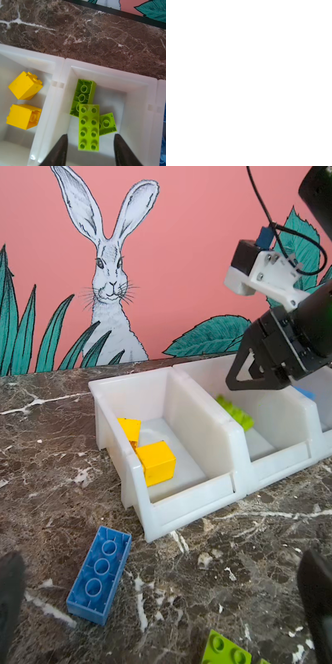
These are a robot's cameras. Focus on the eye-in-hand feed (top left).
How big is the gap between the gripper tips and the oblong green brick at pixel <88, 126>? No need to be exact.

approximately 5 cm

